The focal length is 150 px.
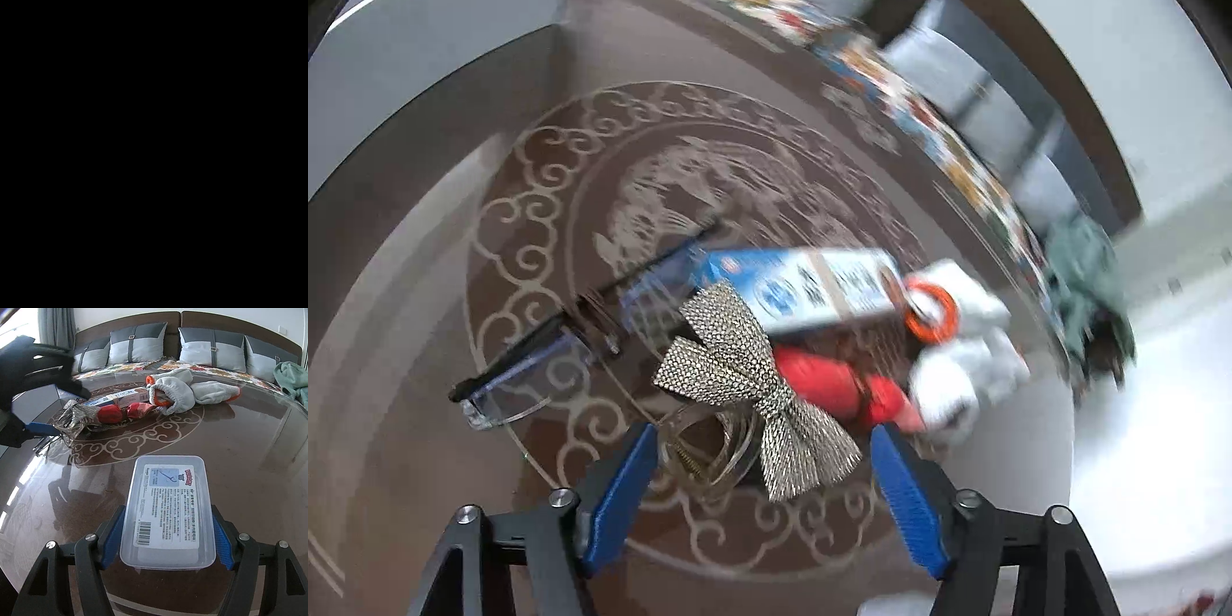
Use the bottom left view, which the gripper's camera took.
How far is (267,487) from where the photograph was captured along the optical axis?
126 mm

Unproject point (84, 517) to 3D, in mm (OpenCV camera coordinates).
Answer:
(-68, 53, 123)

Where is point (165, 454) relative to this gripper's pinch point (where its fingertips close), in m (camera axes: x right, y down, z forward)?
(0.003, -0.053, 0.045)

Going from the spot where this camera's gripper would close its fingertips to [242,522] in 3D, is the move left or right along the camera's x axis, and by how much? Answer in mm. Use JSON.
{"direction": "right", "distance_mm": 69}

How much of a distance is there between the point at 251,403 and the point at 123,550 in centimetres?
38.3

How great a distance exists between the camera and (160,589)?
0.077 m

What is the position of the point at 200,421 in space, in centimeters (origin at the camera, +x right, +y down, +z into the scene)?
(7.2, -6.4, 21.5)

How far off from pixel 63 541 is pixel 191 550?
11.7cm

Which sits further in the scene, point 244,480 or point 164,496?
point 244,480

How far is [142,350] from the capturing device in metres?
1.006

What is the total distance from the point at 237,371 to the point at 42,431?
4.180ft

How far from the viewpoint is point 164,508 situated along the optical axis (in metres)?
0.093

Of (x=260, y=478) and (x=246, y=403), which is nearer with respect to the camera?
(x=260, y=478)

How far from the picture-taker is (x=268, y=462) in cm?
15.0

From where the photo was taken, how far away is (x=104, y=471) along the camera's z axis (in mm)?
160

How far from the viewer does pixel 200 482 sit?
0.340 ft

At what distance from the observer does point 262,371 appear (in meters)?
0.774

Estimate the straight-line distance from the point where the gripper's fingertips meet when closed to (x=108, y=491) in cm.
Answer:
6.1

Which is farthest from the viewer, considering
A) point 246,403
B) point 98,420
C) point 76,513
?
point 246,403

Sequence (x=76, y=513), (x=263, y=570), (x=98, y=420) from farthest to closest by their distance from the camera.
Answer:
(x=98, y=420) → (x=76, y=513) → (x=263, y=570)

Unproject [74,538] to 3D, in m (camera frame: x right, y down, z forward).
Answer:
(-0.076, 0.070, 0.108)

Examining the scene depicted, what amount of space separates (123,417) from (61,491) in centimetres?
14.2

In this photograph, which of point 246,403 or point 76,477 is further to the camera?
point 246,403

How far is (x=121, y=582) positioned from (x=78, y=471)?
0.435ft

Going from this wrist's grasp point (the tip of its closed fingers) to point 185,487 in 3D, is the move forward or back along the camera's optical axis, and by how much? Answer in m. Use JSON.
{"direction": "back", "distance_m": 0.024}

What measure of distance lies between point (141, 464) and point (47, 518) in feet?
0.412

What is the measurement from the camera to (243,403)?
0.272 metres
